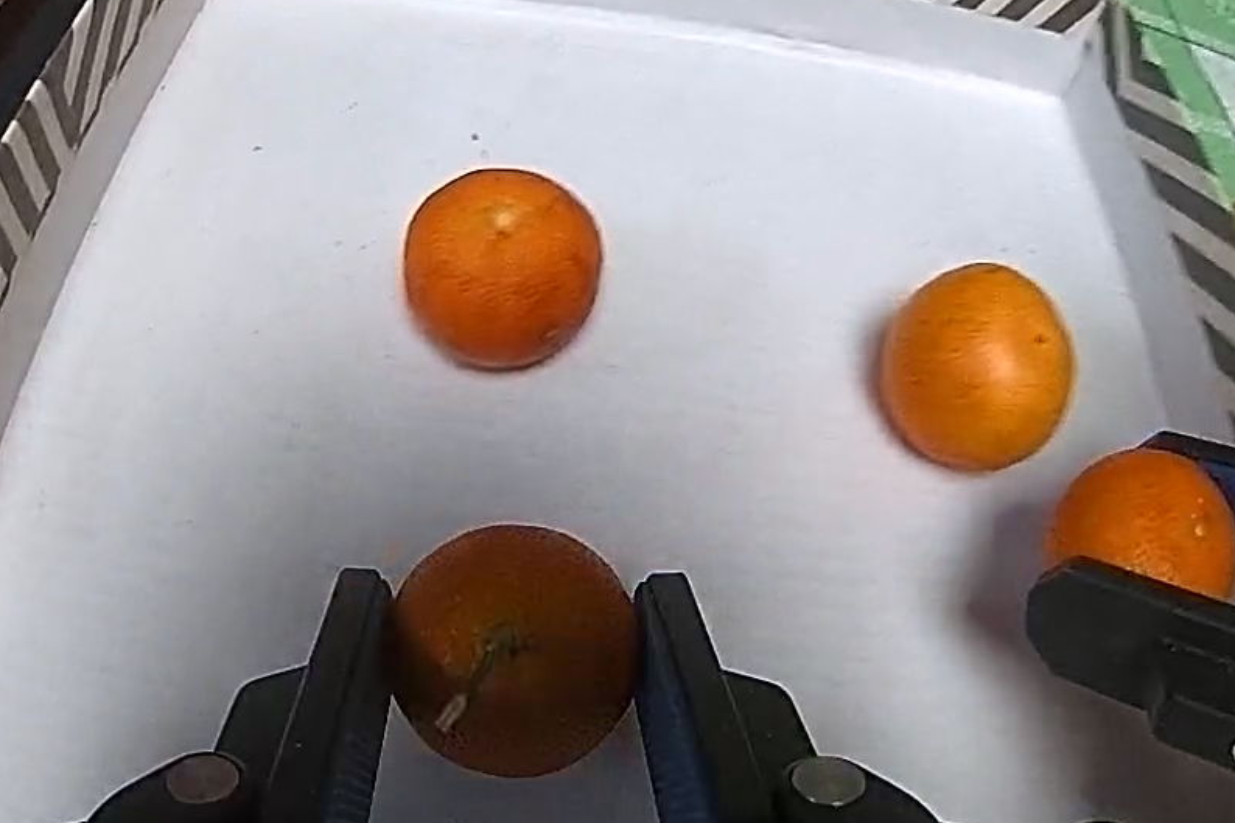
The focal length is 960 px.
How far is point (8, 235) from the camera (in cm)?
14.2
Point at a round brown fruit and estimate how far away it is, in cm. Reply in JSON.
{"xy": [515, 647], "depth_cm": 10.5}
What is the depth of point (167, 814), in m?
0.072
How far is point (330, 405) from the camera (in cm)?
15.7
